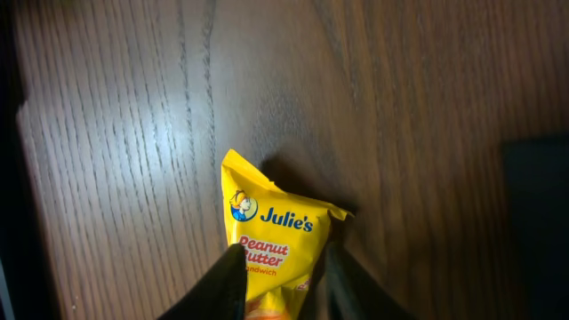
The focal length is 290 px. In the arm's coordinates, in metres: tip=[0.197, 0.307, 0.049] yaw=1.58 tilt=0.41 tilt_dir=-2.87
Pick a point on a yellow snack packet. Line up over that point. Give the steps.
Yellow snack packet: at (277, 221)
Where the gripper would land: (288, 241)
Offset right in the picture ≈ -0.005 m
Offset up in the picture ≈ 0.008 m
Picture right, in the arm's axes = (cos(yaw), sin(yaw)) = (cos(1.58), sin(1.58)) = (-0.009, 1.000)
Picture up, in the arm's axes = (-sin(yaw), cos(yaw)) = (-1.000, -0.009)
Move = offset right × picture right + offset up × picture up = -0.005 × (-0.009, 1.000) + 0.008 × (-1.000, -0.009) = (-0.008, -0.005) m
Target = tip + move = (0.197, 0.307) + (-0.008, -0.005) = (0.189, 0.302) m
Length of the move = √((-0.008)² + (-0.005)²) = 0.009 m
Lined up already (within 0.02 m)? 0.009 < 0.02, so yes
